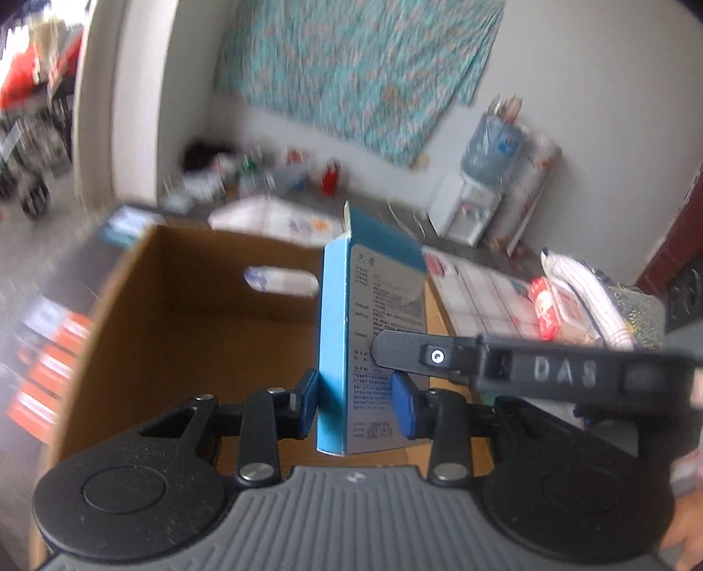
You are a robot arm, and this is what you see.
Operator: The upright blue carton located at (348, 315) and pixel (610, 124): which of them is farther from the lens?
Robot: pixel (610, 124)
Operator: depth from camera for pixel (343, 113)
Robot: approx. 1.59m
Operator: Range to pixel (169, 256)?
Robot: approx. 0.32m
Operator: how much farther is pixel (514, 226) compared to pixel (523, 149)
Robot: approx. 0.27m
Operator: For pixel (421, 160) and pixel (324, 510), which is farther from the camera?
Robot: pixel (421, 160)
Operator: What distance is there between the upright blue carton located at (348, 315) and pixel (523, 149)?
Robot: approx. 1.96m
